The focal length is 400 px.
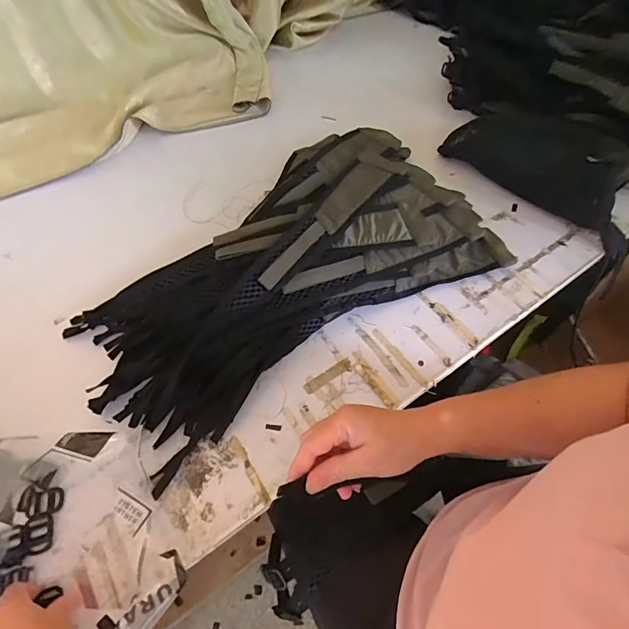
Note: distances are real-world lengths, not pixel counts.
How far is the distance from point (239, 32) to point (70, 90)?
35.7 centimetres

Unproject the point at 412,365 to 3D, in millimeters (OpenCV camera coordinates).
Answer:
(128, 66, 518)

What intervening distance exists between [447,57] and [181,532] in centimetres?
93.6

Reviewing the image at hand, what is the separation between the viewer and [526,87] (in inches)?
29.04

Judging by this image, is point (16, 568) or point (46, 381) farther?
point (46, 381)

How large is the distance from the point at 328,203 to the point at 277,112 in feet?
1.096

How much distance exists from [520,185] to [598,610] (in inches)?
26.05

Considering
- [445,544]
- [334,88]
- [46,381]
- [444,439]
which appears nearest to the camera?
[444,439]

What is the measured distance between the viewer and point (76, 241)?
0.655 m

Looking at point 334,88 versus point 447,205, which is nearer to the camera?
point 447,205

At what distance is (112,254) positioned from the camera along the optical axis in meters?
0.642

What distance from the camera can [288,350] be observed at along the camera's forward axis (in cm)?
52.2

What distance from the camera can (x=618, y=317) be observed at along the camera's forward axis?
3.829 ft

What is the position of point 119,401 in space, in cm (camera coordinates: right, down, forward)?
(-23.1, 10.3, 48.7)

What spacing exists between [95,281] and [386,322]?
0.443 m

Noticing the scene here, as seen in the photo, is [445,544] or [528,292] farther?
[528,292]

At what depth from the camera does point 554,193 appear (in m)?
0.687

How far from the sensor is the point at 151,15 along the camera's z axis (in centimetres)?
74.3

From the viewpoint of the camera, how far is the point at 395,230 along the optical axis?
562 millimetres

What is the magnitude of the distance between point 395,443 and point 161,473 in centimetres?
28.3

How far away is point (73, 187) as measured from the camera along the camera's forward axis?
2.289 feet

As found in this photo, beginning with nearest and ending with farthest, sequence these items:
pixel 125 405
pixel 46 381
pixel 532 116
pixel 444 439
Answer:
pixel 444 439 → pixel 125 405 → pixel 46 381 → pixel 532 116

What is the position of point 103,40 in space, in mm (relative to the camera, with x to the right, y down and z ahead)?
(-403, -524, 776)
